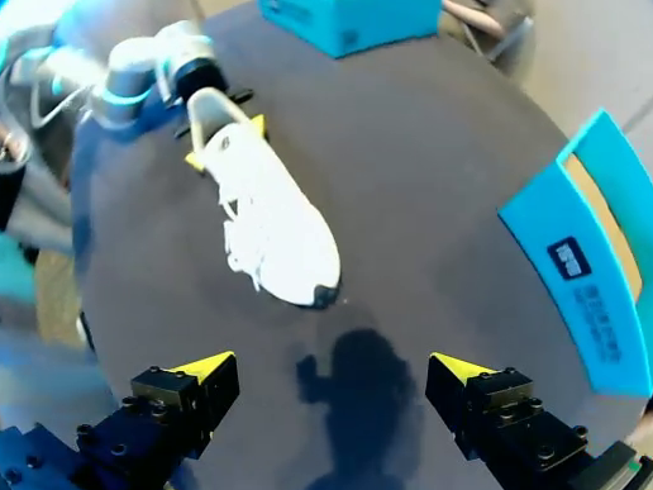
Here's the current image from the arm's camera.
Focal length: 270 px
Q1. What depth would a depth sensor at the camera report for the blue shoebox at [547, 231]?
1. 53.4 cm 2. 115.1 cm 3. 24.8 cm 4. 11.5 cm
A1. 3

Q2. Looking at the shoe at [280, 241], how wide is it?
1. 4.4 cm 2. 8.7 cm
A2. 2

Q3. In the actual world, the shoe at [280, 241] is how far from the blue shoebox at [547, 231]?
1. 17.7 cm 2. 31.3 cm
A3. 2

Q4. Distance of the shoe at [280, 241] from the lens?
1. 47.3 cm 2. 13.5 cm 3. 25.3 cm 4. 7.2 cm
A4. 3

